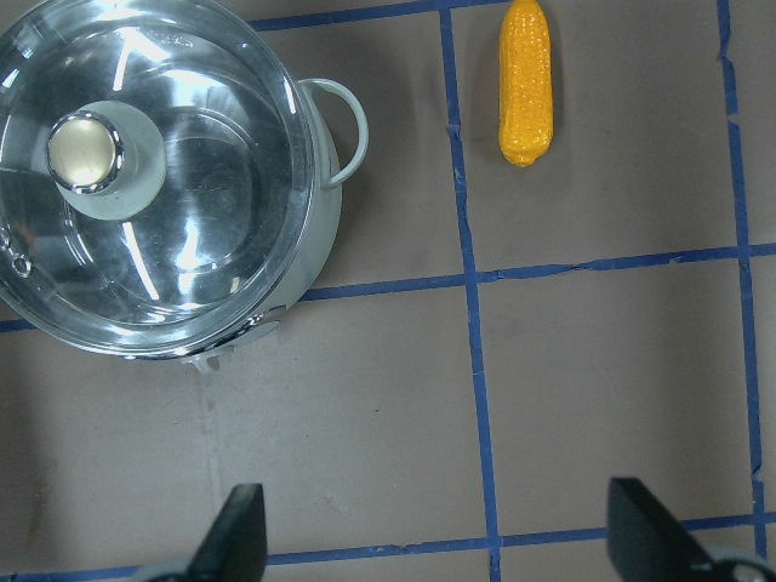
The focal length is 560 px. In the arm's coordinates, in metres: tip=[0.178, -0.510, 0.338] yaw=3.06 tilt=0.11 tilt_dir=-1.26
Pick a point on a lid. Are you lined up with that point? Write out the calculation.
Lid: at (158, 176)
Where the gripper would land: (422, 360)
Offset right in the image: about -0.157 m
Offset up in the image: about 0.131 m
Image right, in the arm's axes = (cos(yaw), sin(yaw)) = (cos(3.06), sin(3.06)) = (-0.997, 0.082)
Image up, in the arm's axes = (-sin(yaw), cos(yaw)) = (-0.082, -0.997)
Move = offset right * image right + offset up * image up = -0.157 * (-0.997, 0.082) + 0.131 * (-0.082, -0.997) = (0.146, -0.143) m
Target = tip + move = (0.178, -0.510) + (0.146, -0.143) = (0.324, -0.653) m
Distance to move = sqrt(0.146^2 + (-0.143)^2) = 0.204 m
Lined up (within 0.02 m)? 0.204 >= 0.02, so no
